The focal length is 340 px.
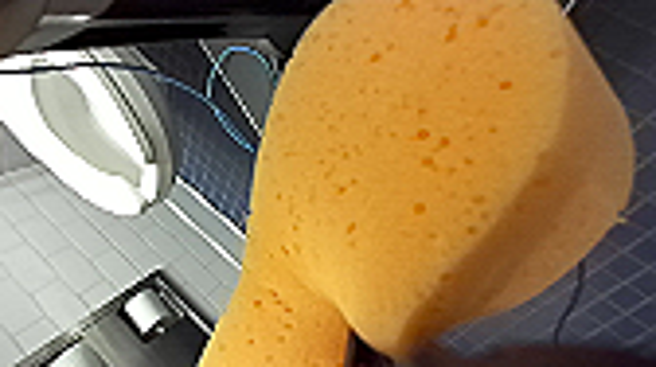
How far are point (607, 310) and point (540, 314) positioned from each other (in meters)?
0.129

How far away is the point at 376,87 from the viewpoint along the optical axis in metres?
0.084

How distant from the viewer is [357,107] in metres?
0.087

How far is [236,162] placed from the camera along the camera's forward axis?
1.106 m

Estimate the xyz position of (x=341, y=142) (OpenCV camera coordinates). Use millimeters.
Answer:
(6, -12, 89)

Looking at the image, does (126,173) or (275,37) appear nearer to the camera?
(275,37)

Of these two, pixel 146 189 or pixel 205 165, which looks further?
pixel 205 165

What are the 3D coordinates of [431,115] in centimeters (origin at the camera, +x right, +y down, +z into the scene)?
(2.6, -1.7, 8.0)

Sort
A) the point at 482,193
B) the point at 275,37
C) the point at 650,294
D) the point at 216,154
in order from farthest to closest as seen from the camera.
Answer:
the point at 216,154, the point at 650,294, the point at 275,37, the point at 482,193

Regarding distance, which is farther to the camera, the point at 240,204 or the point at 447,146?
the point at 240,204

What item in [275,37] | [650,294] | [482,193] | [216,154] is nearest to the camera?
[482,193]

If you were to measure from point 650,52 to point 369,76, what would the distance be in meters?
0.656

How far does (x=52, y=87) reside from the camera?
73.3cm

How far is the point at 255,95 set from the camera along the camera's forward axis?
1.870 ft

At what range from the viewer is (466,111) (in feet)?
0.248

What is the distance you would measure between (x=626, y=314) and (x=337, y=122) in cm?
94.5

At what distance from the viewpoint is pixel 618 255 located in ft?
2.230

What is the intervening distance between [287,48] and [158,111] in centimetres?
32.9

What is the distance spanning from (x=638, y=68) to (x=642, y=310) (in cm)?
50.6

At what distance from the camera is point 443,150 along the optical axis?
7.9cm

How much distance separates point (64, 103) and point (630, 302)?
1.298 metres

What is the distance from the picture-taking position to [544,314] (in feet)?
2.658

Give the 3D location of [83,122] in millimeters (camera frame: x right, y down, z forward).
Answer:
(-554, -150, 800)
